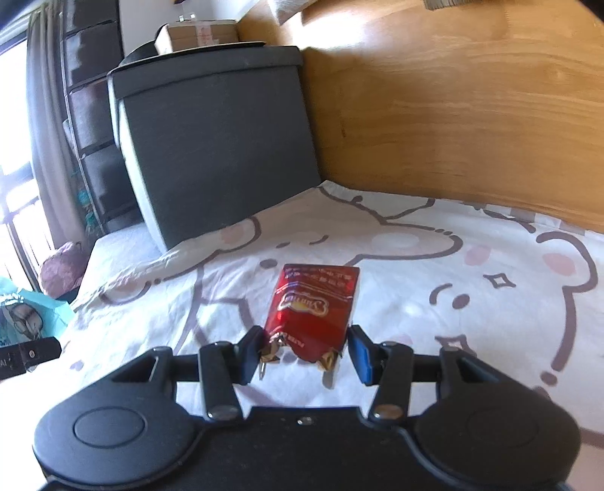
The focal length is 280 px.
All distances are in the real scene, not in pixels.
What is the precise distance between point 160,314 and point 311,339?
254 mm

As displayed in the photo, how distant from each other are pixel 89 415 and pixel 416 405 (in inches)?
6.18

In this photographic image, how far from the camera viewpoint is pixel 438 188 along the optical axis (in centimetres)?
39.9

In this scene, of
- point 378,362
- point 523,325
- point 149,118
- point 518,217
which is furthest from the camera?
point 149,118

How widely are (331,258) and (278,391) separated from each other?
193 mm

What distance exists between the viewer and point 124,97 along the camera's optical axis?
0.31m

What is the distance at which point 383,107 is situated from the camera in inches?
15.89

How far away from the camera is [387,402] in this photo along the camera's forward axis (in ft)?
0.20

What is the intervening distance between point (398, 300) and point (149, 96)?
45.6 cm

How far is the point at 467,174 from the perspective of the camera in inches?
13.72

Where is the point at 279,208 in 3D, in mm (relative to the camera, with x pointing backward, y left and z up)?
(-517, 54, 102)

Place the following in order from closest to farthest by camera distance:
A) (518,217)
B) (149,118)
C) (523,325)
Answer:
(523,325), (518,217), (149,118)

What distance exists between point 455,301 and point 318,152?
456mm

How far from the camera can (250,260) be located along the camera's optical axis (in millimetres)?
381

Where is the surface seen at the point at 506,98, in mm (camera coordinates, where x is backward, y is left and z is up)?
(-246, -253, 210)

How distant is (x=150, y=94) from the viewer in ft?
1.09

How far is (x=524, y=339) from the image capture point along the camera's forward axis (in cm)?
16.4

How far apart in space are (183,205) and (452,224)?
413 mm

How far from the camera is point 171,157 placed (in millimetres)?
391

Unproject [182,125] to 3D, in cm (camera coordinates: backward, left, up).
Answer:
(-38.5, 20.5, 22.3)

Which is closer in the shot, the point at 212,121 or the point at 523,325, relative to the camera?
the point at 523,325

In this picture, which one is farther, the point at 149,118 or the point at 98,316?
the point at 149,118

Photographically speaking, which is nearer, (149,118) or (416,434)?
(416,434)
